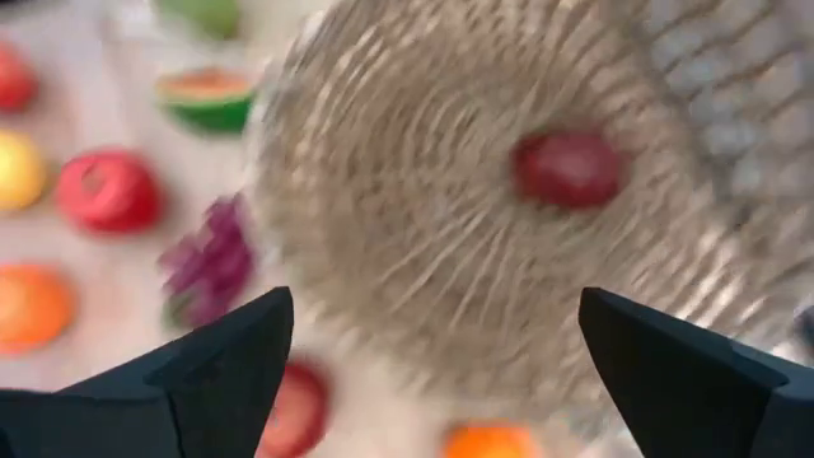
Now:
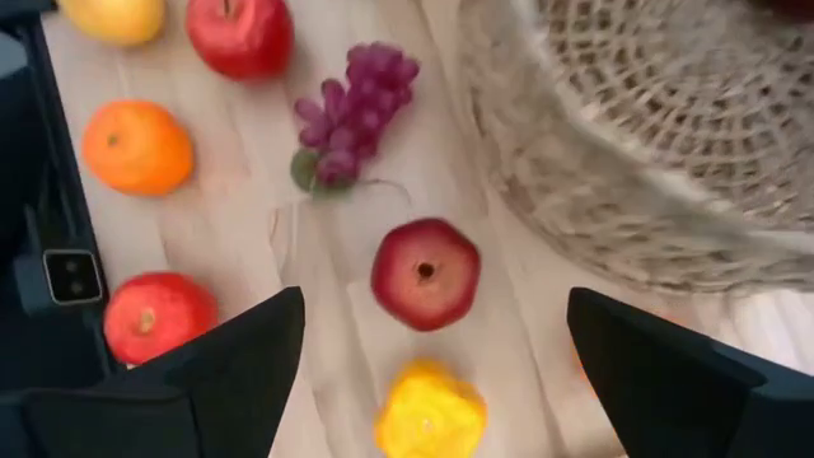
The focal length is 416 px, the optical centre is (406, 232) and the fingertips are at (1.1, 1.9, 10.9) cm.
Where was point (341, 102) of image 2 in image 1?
[197, 257]
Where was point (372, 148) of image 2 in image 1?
[233, 289]
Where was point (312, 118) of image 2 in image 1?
[173, 271]
